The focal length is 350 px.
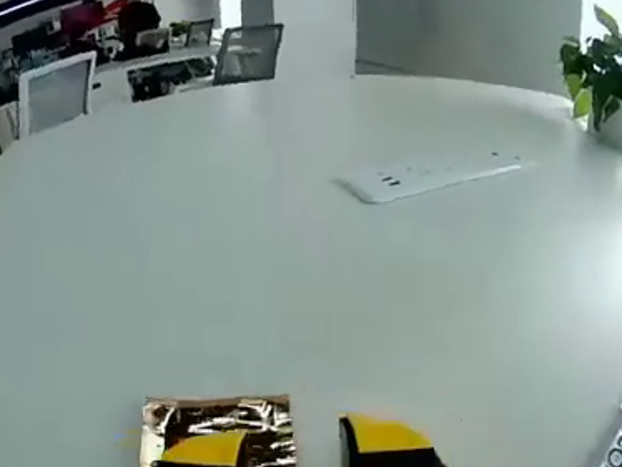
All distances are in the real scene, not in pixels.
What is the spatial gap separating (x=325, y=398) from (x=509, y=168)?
1.184 ft

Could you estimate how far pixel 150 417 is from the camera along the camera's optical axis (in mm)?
123

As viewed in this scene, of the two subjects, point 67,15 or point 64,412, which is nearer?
point 64,412

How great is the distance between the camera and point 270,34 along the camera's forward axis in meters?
1.70

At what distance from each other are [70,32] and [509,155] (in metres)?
4.75

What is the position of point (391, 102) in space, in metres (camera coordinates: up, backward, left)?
(0.241, -0.600, -0.150)

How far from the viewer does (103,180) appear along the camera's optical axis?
1.058 feet

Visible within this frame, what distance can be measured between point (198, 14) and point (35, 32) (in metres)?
2.78

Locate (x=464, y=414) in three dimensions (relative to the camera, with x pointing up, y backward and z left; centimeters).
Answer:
(-7.8, -12.9, -7.0)

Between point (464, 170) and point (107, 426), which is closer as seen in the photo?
point (107, 426)

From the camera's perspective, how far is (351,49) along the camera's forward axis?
2570mm

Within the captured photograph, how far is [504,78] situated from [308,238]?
105.73 inches

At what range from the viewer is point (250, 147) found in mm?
385

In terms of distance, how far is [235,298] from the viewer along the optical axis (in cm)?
18.7

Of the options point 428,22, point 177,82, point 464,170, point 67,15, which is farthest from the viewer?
point 67,15

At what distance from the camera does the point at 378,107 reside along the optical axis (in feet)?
1.84

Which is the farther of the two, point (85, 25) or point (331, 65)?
point (85, 25)

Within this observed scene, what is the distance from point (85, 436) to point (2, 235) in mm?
251

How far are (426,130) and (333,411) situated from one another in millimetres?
420

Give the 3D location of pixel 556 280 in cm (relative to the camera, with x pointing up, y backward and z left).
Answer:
(-2.9, -20.5, -17.7)

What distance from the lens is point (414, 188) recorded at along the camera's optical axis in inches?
11.91

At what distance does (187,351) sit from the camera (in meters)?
0.15

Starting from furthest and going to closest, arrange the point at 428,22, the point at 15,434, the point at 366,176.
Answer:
the point at 428,22 > the point at 366,176 > the point at 15,434
